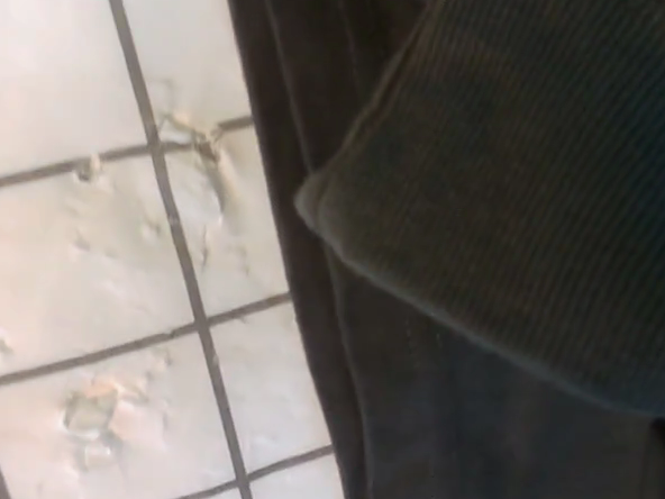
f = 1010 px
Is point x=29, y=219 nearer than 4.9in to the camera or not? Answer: No.
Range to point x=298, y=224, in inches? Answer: 8.2in.
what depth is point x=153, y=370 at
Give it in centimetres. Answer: 21.2cm.
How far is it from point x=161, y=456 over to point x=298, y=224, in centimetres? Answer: 5.9cm.
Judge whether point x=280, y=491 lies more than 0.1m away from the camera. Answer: Yes.
